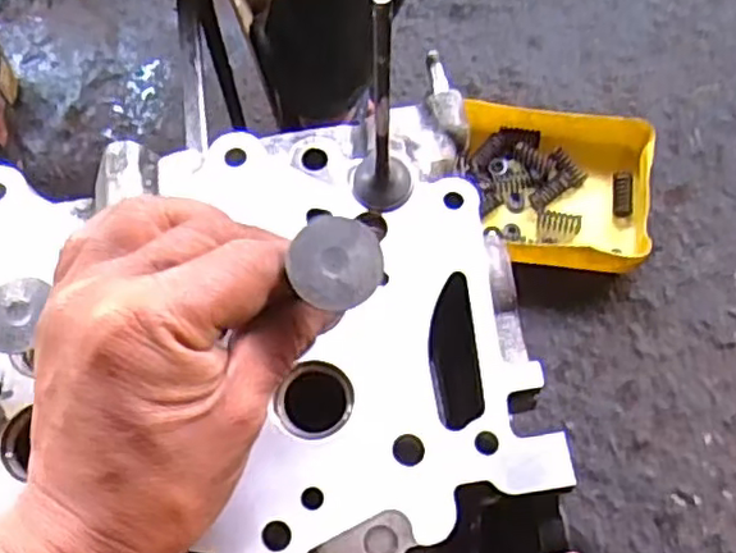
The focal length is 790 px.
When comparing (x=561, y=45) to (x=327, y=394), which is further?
(x=561, y=45)

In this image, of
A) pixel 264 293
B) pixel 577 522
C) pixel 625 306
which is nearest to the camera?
pixel 264 293

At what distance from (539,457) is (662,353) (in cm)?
61.1

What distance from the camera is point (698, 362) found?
0.849 metres

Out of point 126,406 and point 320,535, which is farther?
point 320,535

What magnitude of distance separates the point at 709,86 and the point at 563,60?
17.5 cm

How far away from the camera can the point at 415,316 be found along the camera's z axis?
317mm

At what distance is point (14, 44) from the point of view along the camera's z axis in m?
1.049

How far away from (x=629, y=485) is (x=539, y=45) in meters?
0.541

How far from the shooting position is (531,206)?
2.997 feet

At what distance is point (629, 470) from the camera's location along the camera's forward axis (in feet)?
2.666

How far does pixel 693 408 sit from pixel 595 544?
17.9 cm

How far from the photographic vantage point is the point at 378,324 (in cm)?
31.6

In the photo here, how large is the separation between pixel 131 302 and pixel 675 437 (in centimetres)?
73.4

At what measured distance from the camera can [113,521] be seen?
0.726 feet

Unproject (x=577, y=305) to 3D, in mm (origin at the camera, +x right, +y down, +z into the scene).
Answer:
(233, 32, 880)

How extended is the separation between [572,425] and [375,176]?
1.890 feet

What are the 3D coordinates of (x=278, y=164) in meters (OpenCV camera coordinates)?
(-0.039, -0.049, 0.346)

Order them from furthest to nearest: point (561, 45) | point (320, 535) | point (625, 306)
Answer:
point (561, 45) → point (625, 306) → point (320, 535)

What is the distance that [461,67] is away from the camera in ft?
3.270

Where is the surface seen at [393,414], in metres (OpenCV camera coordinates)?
(0.010, 0.053, 0.302)

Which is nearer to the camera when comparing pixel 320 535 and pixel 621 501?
pixel 320 535

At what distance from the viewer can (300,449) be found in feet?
0.983
